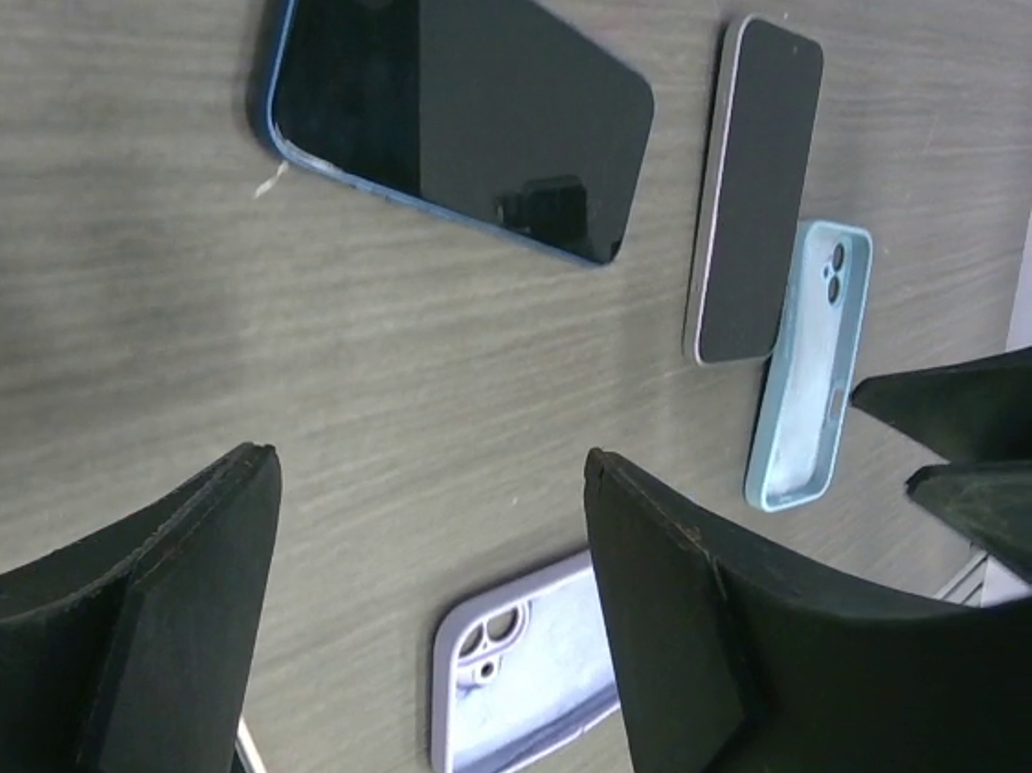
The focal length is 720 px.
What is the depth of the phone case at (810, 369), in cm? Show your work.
Actual span ≈ 15.4 cm
Edge pixels: (782, 509), (841, 224)
Span in pixels = √((841 − 782)² + (509 − 224)²) = 291 px
Distance from the camera = focal length × actual span / span in pixels = 720 × 15.4 / 291 = 38.1 cm
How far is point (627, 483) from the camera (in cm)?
11.8
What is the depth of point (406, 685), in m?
0.252
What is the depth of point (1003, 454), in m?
0.308
